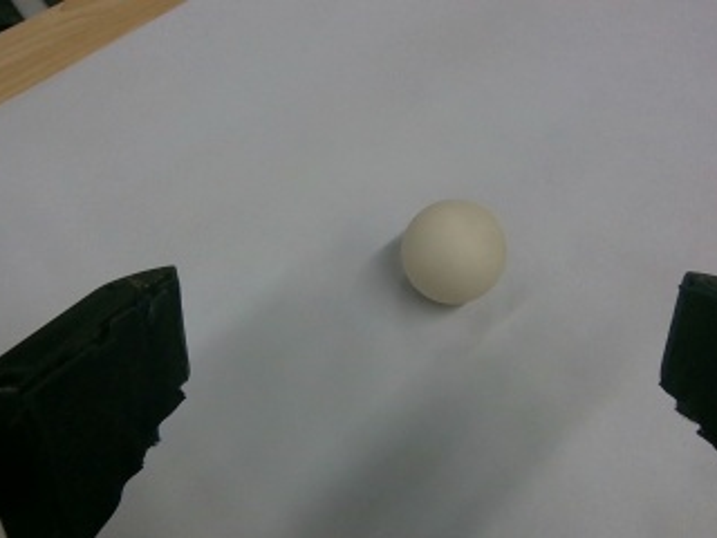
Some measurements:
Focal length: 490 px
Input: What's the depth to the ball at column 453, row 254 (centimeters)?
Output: It's about 17.3 centimeters away.
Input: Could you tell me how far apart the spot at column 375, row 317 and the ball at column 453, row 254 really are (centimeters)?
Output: About 4.6 centimeters apart.
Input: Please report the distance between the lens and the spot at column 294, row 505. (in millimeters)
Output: Around 170 millimeters.
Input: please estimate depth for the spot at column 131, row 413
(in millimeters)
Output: 73 millimeters, roughly.
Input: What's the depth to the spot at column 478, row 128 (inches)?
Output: 9.5 inches from the camera.
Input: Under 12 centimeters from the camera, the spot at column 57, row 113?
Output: no
